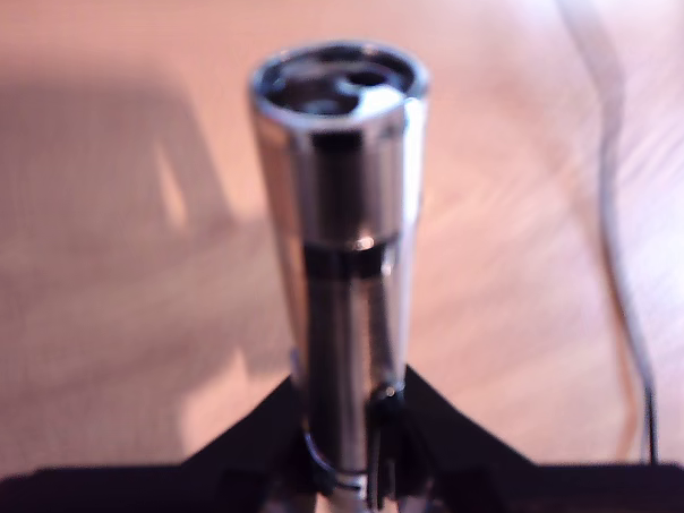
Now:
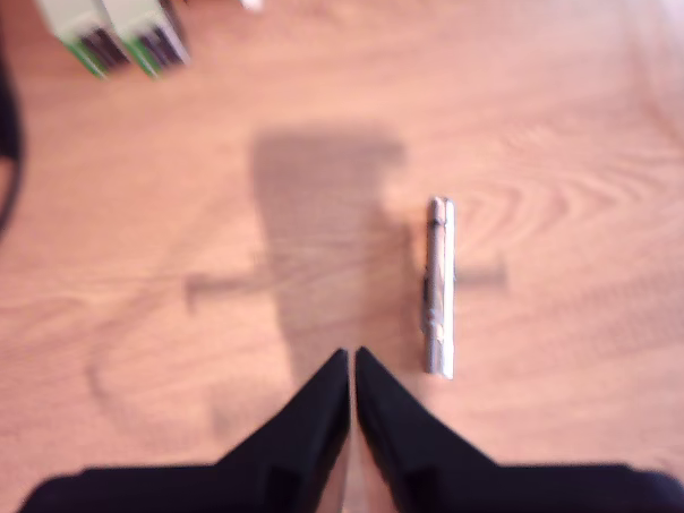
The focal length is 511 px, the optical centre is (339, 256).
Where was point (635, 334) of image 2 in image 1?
[486, 358]
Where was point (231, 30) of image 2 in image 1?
out of view
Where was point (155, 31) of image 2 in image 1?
out of view
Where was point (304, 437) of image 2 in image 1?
on the gripper
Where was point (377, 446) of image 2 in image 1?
on the gripper
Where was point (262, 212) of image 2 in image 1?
out of view
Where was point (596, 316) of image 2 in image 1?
[447, 339]
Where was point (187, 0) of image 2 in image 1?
out of view
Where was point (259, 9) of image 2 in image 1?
out of view
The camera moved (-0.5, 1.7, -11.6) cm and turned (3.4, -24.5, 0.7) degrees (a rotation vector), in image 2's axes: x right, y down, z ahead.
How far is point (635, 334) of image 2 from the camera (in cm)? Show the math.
Same point in image 1: (486, 358)
Lens distortion: small
Without the rotation = (486, 358) rotated by (-3.4, 24.5, -0.7) degrees = (784, 419)
Disparity in x = 784 - 635 = 149 px
Pixels from centre = 784 - 339 = 445 px
Depth = (focal length * move right - pixels from centre * move ahead) / disparity = (511 * (-0.5) - 445 * (-11.6)) / 149 = (-255.5 - (-5162)) / 149 = 4906.5 / 149 = 32.9 cm
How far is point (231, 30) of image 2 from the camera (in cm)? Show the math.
Same point in image 1: out of view, so can't triangulate
Depth ≈ 37.3 cm
